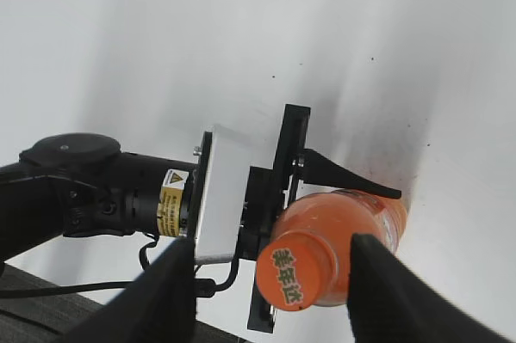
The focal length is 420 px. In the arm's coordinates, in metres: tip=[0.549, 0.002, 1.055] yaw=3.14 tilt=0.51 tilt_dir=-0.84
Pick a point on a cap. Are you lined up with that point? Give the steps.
Cap: pixel (289, 276)
Going straight down, the gripper lands at: (316, 235)
Gap right in the picture ≈ -0.008 m
Gap up in the picture ≈ -0.015 m
Picture right, in the arm's axes = (cos(yaw), sin(yaw)) = (cos(3.14), sin(3.14)) = (-1.000, 0.002)
Picture up, in the arm's axes = (-sin(yaw), cos(yaw)) = (-0.002, -1.000)
Move = gap right · picture right + gap up · picture up = -0.008 · (-1.000, 0.002) + (-0.015) · (-0.002, -1.000) = (0.008, 0.015) m
Target = tip + move = (0.549, 0.002) + (0.008, 0.015) = (0.557, 0.017) m
Distance to move = √(0.008² + 0.015²) = 0.017 m
Lined up (within 0.02 m)? 0.017 < 0.02, so yes
